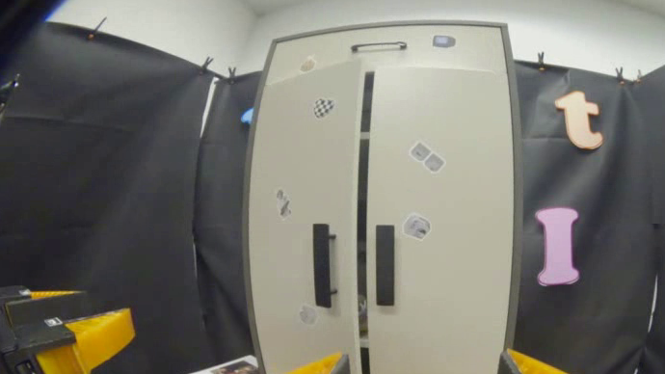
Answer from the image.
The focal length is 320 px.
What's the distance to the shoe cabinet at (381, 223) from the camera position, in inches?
19.2 inches.
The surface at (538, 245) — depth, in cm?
88.6 centimeters.
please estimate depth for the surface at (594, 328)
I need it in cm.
71.4 centimeters.
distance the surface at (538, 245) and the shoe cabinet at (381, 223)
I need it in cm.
76.5 centimeters.
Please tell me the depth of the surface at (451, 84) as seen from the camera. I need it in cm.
50.1 centimeters.
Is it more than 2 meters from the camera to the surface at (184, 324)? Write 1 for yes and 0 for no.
0
